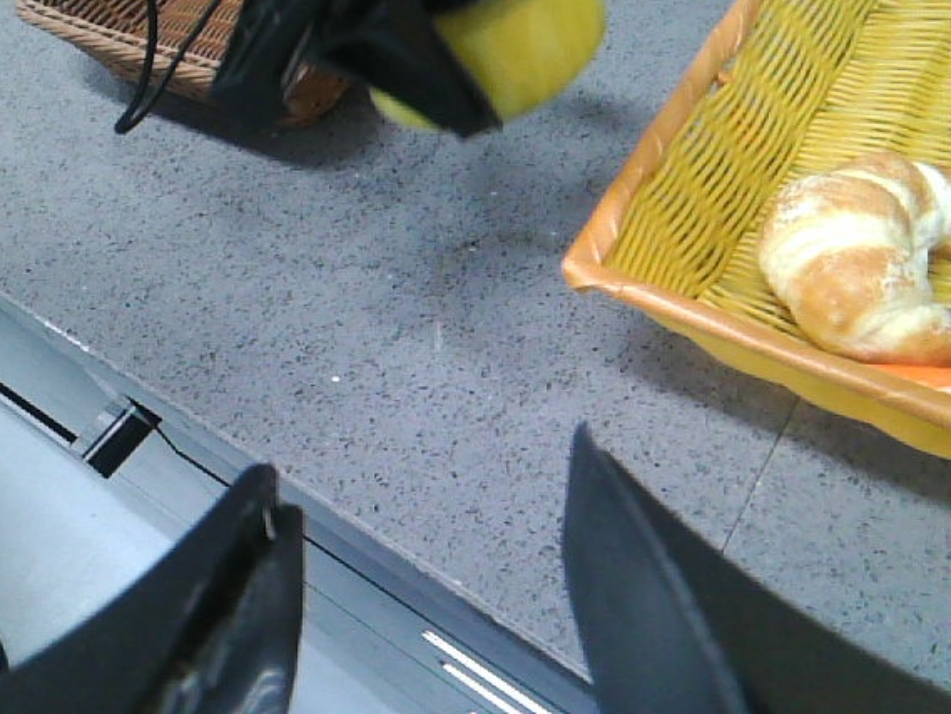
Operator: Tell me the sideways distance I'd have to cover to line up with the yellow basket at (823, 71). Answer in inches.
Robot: Right by 8.1in.
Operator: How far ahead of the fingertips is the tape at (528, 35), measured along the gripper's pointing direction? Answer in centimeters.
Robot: 22.2cm.
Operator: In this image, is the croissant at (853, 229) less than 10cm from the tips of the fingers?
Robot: No.
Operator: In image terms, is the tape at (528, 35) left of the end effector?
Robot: No.
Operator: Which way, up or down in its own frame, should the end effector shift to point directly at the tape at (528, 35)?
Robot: Up.
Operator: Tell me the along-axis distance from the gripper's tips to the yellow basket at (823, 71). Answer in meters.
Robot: 0.341m.
